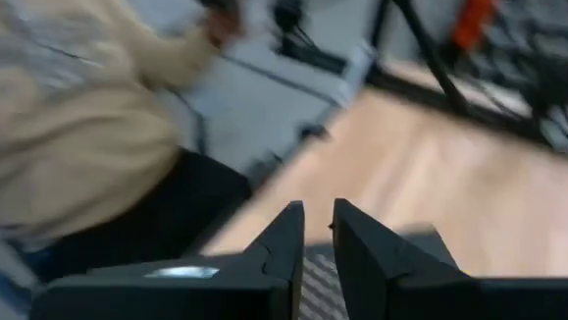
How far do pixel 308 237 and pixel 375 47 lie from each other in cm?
49.1

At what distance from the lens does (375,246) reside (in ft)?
0.230

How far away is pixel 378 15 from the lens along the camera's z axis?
2.237ft

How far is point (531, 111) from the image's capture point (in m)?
0.635

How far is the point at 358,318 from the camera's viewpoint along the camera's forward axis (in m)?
0.078

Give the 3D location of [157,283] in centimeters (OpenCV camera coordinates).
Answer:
(-1.4, 1.4, 3.5)

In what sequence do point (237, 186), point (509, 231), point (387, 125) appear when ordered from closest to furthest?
point (509, 231) → point (237, 186) → point (387, 125)

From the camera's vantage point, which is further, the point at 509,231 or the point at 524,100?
the point at 524,100

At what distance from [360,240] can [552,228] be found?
58.0cm

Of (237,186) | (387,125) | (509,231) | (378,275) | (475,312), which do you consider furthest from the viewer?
(387,125)

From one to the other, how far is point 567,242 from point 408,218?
23.4 centimetres

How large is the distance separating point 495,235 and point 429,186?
0.119 metres

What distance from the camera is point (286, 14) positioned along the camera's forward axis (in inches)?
31.65

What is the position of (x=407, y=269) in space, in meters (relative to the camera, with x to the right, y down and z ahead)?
(0.024, 0.021, 0.060)

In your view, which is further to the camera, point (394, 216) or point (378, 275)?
point (394, 216)

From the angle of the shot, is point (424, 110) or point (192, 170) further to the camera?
point (424, 110)

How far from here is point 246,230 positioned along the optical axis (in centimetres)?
47.3

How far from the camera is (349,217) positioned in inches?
3.47

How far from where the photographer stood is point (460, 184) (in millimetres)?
546

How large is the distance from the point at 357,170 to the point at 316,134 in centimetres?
11.8

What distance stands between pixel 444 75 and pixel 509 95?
0.162 metres

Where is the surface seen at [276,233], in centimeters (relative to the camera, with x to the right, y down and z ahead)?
(-0.2, 1.8, 7.7)

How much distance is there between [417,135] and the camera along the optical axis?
2.085 ft
